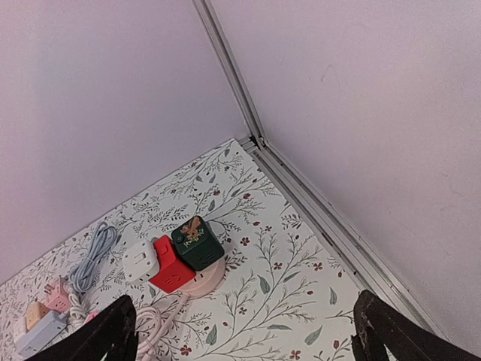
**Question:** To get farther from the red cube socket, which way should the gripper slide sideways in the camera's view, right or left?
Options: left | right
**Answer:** right

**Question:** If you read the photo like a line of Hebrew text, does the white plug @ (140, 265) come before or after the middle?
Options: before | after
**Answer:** after

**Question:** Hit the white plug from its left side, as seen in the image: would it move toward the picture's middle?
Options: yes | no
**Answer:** yes

